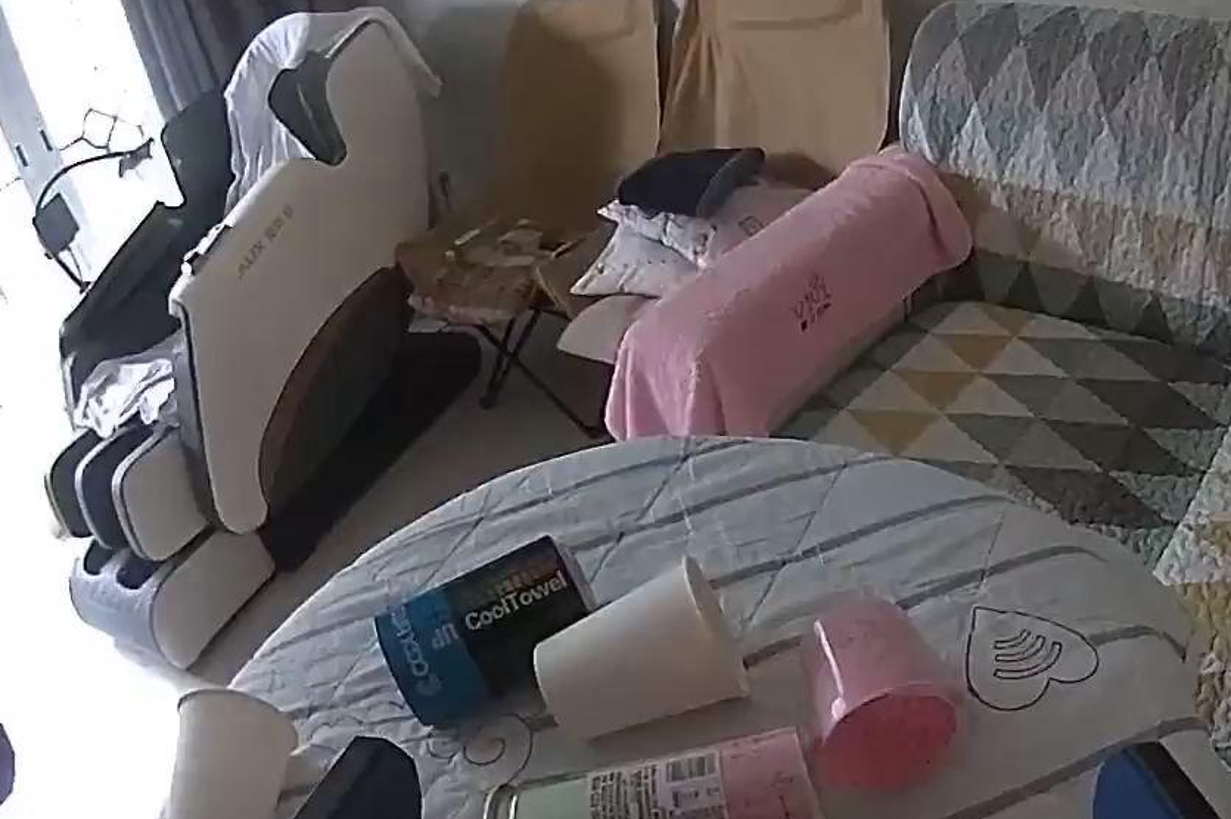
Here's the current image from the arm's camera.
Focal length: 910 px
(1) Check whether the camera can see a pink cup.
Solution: yes
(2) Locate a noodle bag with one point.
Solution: not found
